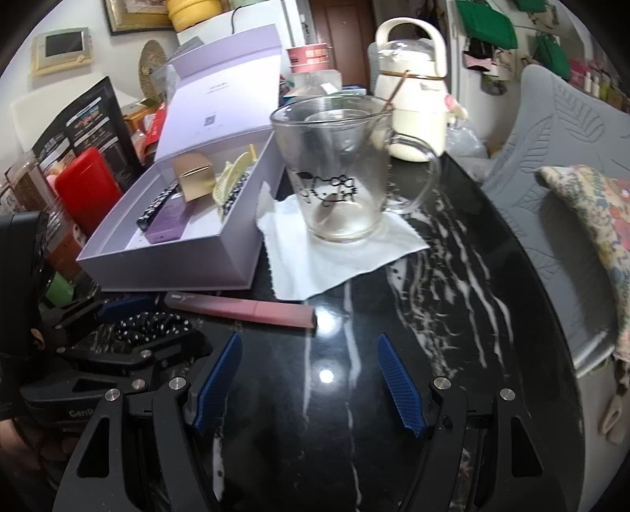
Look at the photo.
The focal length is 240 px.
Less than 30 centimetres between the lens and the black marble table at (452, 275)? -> yep
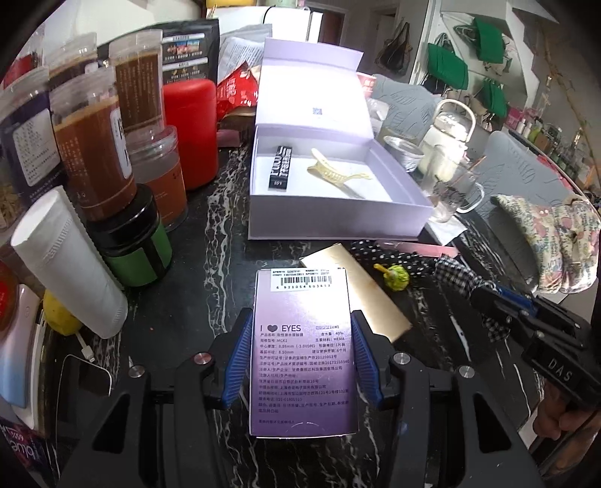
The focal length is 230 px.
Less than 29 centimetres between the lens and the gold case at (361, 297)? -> yep
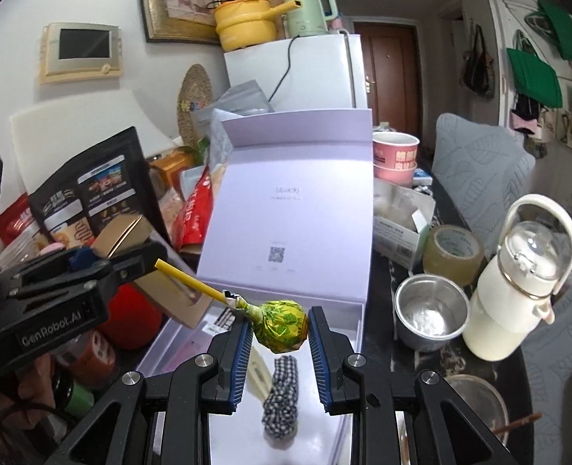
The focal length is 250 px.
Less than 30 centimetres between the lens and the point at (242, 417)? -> yep
